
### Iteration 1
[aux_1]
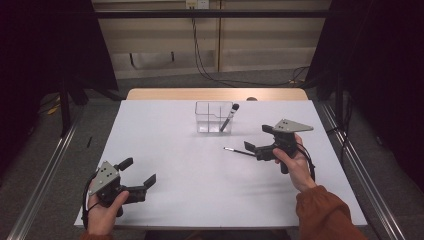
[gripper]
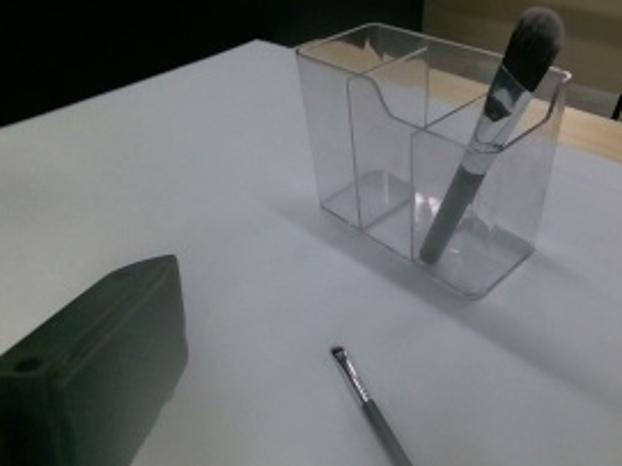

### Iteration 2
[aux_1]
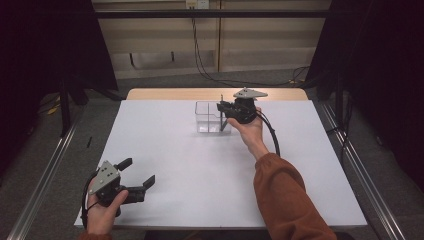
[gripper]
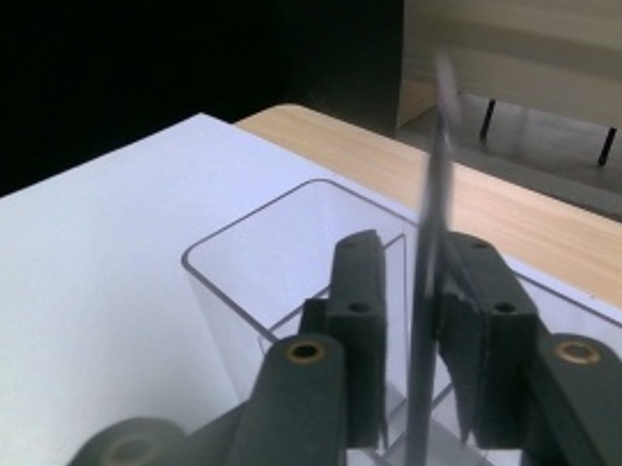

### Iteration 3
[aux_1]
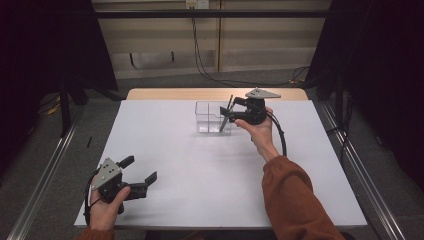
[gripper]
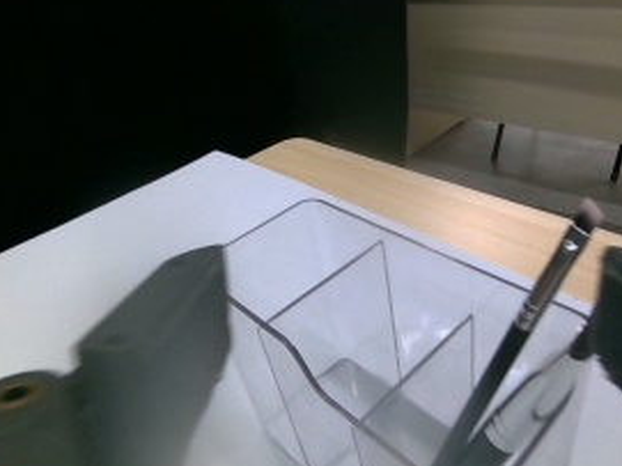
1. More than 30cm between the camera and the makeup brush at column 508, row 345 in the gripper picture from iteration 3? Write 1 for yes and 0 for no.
0
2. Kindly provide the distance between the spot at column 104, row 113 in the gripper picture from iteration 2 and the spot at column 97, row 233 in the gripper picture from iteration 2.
47.3cm
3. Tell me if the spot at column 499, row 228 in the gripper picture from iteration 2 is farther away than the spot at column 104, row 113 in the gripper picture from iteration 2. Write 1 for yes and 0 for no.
0
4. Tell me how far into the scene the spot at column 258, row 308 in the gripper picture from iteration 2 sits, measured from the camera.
17.9cm
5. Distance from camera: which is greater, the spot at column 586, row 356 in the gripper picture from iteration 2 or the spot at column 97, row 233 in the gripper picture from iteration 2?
The spot at column 97, row 233 in the gripper picture from iteration 2
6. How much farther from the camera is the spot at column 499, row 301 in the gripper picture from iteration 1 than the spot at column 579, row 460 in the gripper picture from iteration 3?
4.8cm
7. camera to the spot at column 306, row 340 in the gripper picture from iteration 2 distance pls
7.1cm
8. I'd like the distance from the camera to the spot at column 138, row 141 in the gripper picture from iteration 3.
82.2cm
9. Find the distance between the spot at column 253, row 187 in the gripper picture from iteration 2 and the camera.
37.9cm
